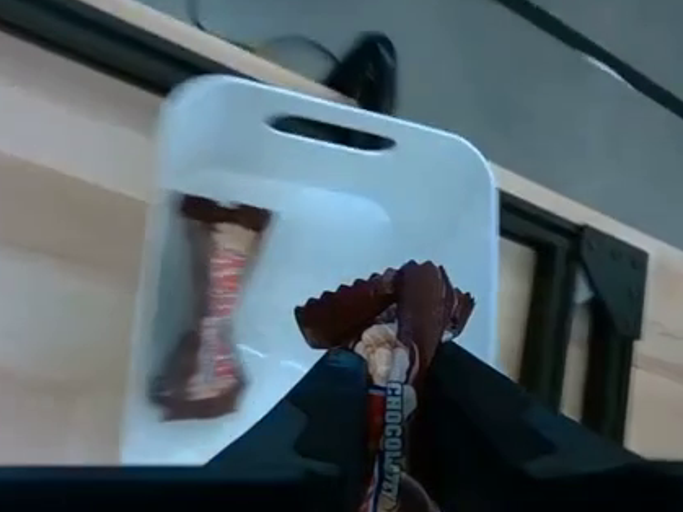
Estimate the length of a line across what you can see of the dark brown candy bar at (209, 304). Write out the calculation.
True size ≈ 9.1 cm
Endpoints: (192, 417), (225, 206)
Size in pixels = √((225 - 192)² + (417 - 206)²) = 214 px
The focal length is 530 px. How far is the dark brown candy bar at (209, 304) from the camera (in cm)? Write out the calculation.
Depth = focal length × true size / size in pixels = 530 × 9.1 / 214 = 22.5 cm
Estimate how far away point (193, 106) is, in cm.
18.1
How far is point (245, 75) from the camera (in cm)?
26.8
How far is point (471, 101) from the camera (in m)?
1.486
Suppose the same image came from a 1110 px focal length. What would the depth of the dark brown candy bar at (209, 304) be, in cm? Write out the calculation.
Depth = focal length × true size / size in pixels = 1110 × 9.1 / 214 = 47.2 cm
